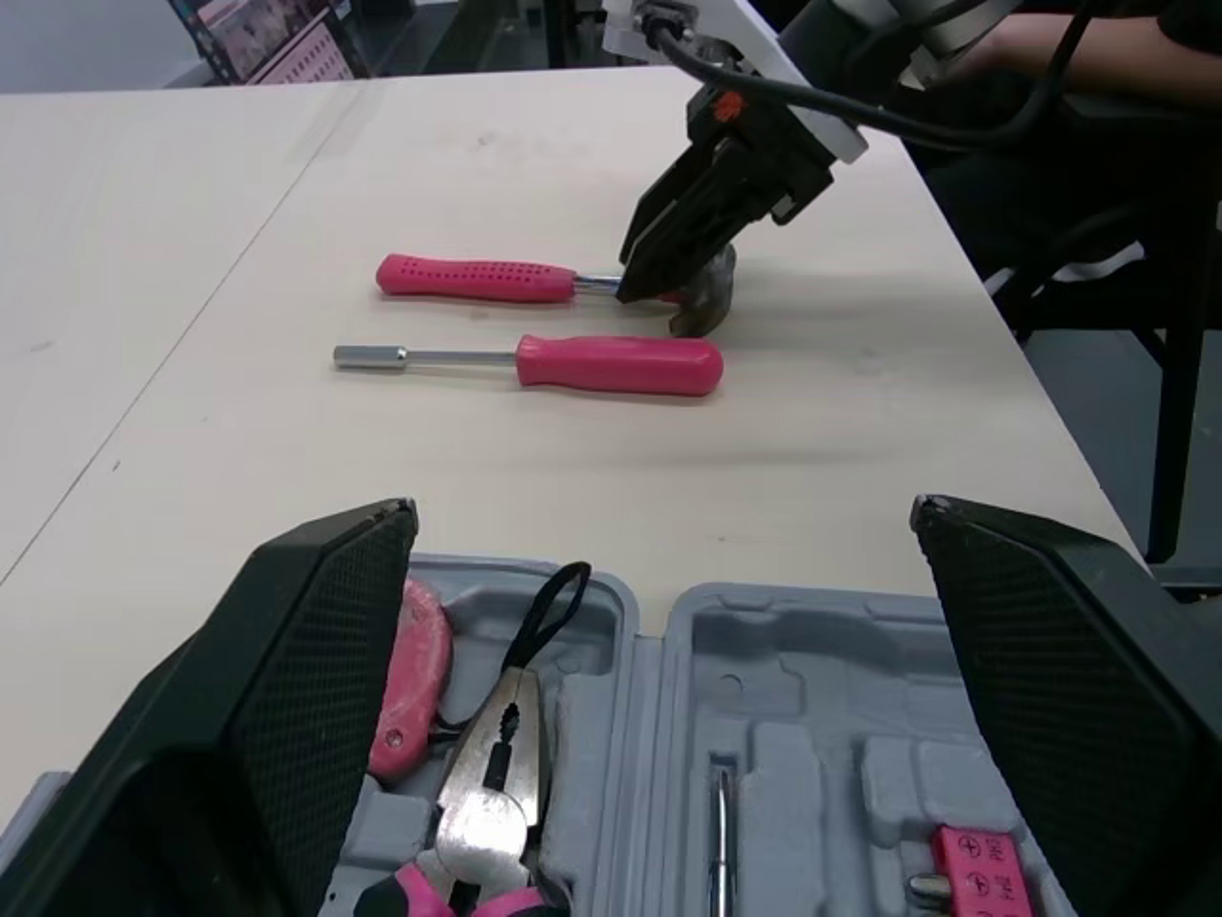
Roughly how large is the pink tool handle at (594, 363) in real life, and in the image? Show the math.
Real span ≈ 8.4 cm
Edge pixels: (516, 361), (722, 368)
Span in the image = √((722 − 516)² + (368 − 361)²) = 206 px
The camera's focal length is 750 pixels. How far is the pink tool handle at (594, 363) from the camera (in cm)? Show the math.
Depth = focal length × real span ÷ span in the image = 750 × 8.4 ÷ 206 = 30.6 cm
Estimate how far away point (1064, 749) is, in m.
0.07
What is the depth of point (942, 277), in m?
0.34
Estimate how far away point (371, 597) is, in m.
0.09
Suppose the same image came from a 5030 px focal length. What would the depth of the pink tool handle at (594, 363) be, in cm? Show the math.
Depth = focal length × real span ÷ span in the image = 5030 × 8.4 ÷ 206 = 205.1 cm
